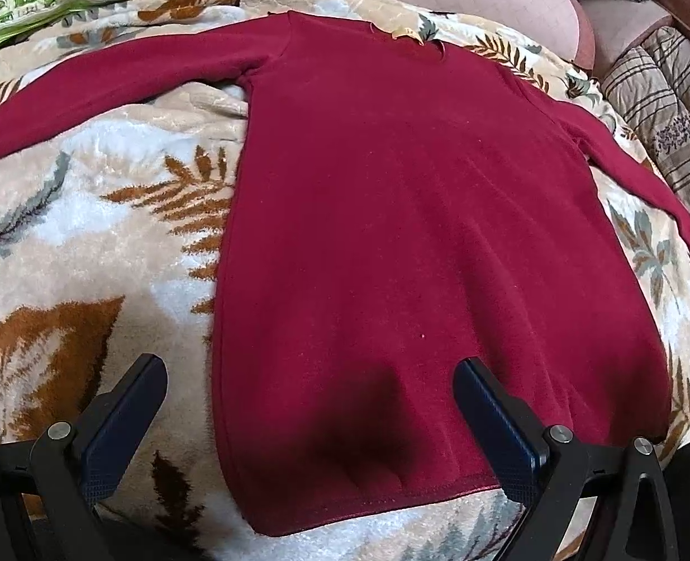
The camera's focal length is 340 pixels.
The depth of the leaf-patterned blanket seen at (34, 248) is 5.8 inches.
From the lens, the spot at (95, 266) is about 6.2 inches away.
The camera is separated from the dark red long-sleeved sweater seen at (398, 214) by 8.2 inches.
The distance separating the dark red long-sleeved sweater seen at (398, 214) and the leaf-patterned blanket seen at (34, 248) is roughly 9.1 inches.
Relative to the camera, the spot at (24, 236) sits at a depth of 5.9 inches.
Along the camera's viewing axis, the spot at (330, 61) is 11.6 inches out.
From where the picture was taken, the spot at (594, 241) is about 10.1 inches away.
